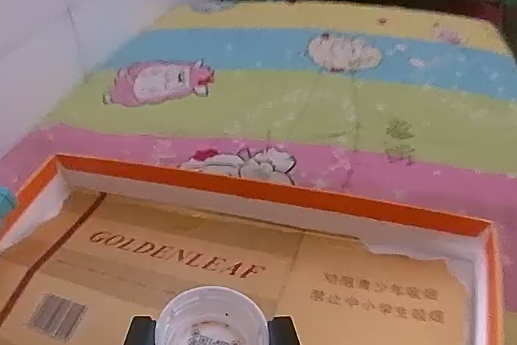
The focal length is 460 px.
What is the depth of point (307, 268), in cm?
25.7
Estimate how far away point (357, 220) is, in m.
0.259
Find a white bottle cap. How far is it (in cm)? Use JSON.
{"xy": [209, 334], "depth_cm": 11.8}
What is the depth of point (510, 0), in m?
0.681
